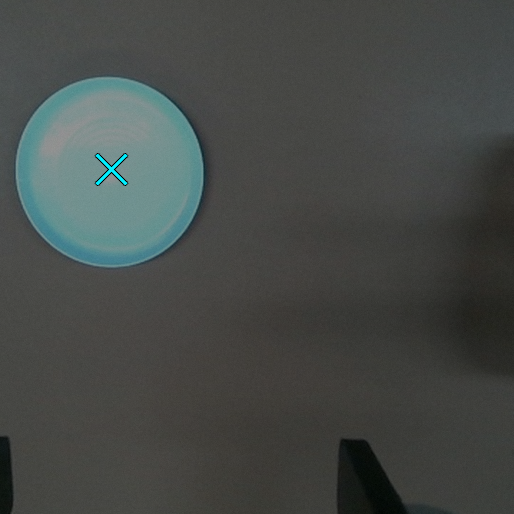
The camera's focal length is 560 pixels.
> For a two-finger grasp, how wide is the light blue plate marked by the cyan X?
18.8 centimetres
